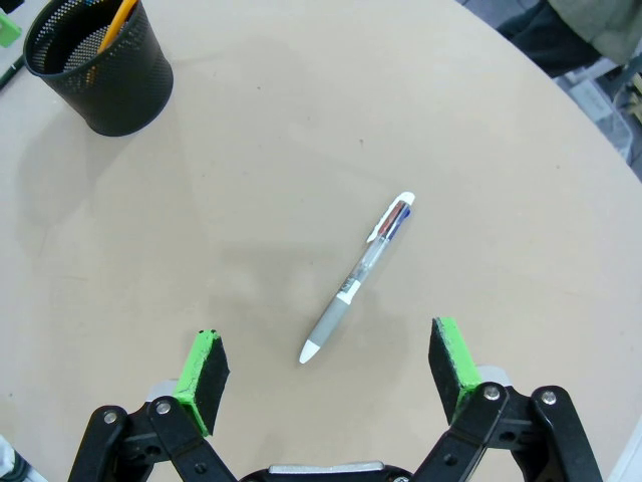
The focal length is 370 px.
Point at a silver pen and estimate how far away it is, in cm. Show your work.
Location: (384, 231)
Opposite edges: (300, 363), (410, 192)
Size in the image = √((410 − 300)² + (363 − 192)²) = 203 px
Physical size ≈ 14.2 cm
Distance from the camera = focal length × physical size / size in the image = 370 × 14.2 / 203 = 25.9 cm
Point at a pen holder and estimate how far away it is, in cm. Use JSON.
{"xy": [118, 87], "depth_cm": 18.1}
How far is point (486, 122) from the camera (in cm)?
27.9
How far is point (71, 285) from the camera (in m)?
0.223
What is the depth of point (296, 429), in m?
0.236
